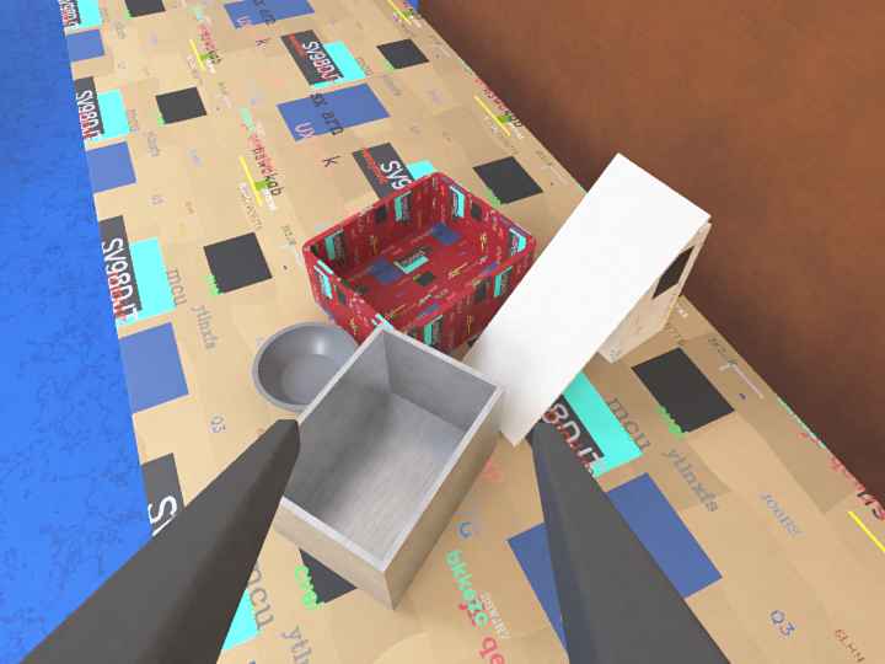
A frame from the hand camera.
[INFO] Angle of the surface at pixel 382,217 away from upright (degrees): 0
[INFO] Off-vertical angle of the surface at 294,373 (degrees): 90
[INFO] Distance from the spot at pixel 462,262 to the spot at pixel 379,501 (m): 0.269
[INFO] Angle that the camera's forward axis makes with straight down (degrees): 38
